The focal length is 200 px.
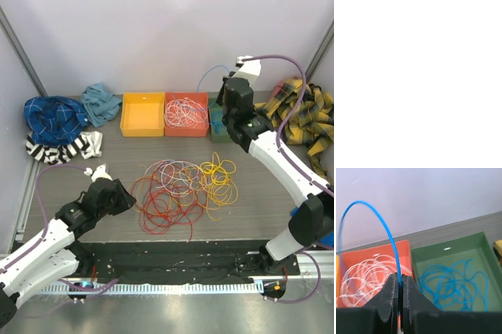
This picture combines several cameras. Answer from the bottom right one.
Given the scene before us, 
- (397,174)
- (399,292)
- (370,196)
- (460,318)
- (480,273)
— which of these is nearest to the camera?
(460,318)

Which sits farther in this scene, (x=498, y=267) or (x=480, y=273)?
(x=480, y=273)

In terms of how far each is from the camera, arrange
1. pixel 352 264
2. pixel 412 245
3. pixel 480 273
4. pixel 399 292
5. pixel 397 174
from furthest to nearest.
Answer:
1. pixel 412 245
2. pixel 352 264
3. pixel 480 273
4. pixel 397 174
5. pixel 399 292

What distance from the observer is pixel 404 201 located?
0.493m

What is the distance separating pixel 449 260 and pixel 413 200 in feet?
0.583

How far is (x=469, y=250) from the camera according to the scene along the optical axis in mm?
536

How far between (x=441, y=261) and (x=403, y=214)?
158 millimetres

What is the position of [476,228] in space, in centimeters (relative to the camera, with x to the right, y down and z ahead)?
(16.0, -6.3, 57.3)

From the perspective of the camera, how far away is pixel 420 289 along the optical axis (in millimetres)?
489

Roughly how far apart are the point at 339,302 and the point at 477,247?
370 mm

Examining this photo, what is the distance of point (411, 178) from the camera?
0.444 meters

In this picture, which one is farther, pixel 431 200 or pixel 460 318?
pixel 431 200

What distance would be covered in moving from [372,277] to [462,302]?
0.768 ft

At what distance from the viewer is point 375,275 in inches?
20.76

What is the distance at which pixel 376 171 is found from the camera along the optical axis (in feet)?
1.359

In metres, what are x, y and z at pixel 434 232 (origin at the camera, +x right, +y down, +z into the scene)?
(0.045, -0.051, 0.585)

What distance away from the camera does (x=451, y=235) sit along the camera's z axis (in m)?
0.572

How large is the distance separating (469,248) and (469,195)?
134mm

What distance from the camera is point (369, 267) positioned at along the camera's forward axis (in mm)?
526

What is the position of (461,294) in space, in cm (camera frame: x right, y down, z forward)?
(9.8, 10.2, 47.4)

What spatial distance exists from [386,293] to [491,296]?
411 mm

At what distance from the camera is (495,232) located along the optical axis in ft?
1.828

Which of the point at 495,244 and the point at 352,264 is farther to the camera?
the point at 352,264
